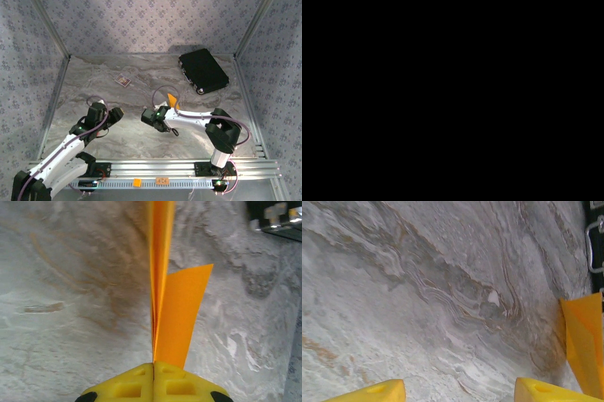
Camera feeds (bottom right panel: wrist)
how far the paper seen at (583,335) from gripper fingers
~318 millimetres
